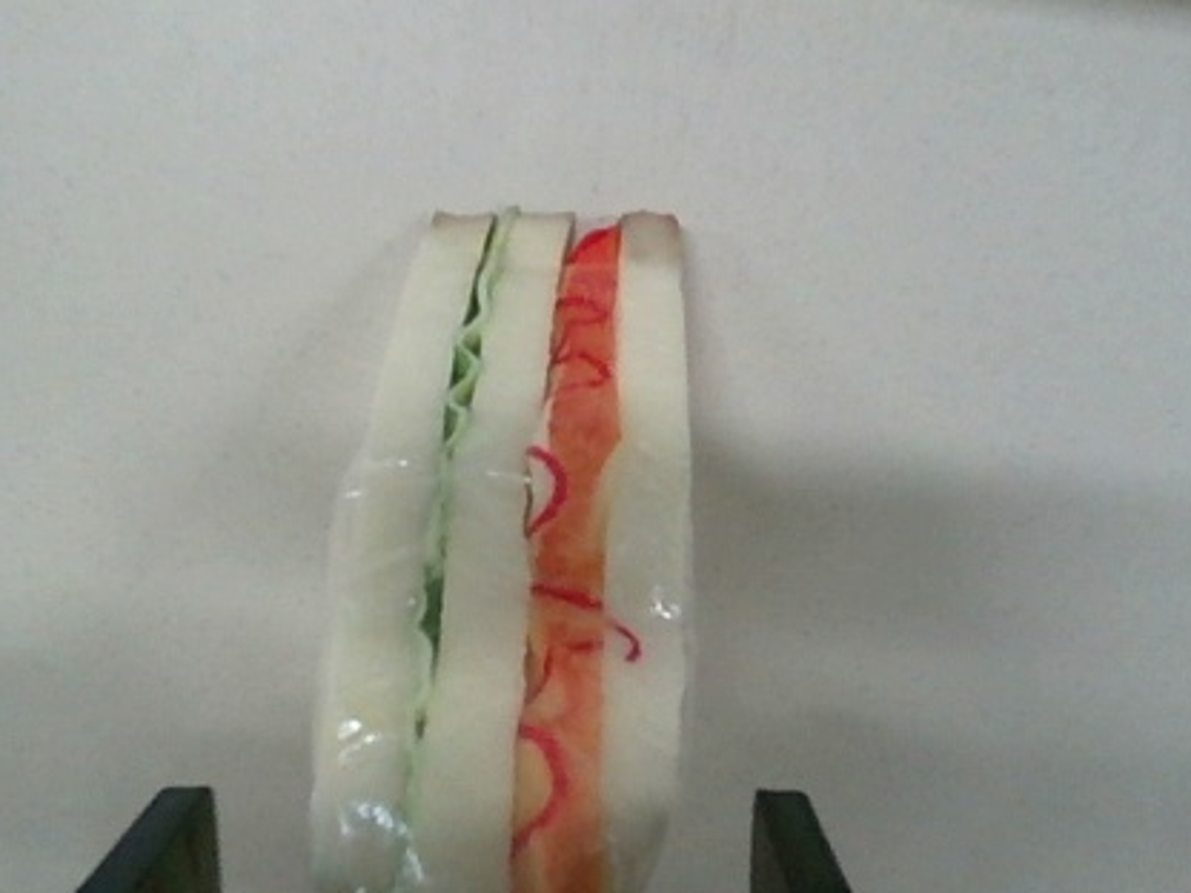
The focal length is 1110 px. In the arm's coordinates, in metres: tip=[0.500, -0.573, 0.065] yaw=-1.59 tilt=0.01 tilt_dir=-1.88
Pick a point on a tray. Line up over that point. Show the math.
Tray: at (67, 115)
Going straight down, the gripper lands at: (492, 822)
Gap right in the picture ≈ -0.079 m
Gap up in the picture ≈ 0.110 m
Picture right, in the arm's axes = (cos(yaw), sin(yaw)) = (cos(-1.59), sin(-1.59)) = (-0.019, -1.000)
Picture up, in the arm's axes = (-sin(yaw), cos(yaw)) = (1.000, -0.019)
Move = gap right · picture right + gap up · picture up = -0.079 · (-0.019, -1.000) + 0.110 · (1.000, -0.019) = (0.112, 0.077) m
Goal = tip + move = (0.500, -0.573) + (0.112, 0.077) = (0.612, -0.496) m
Length of the move = √(0.112² + 0.077²) = 0.136 m
Lined up before the move (within 0.02 m)? 0.136 ≥ 0.02, so no
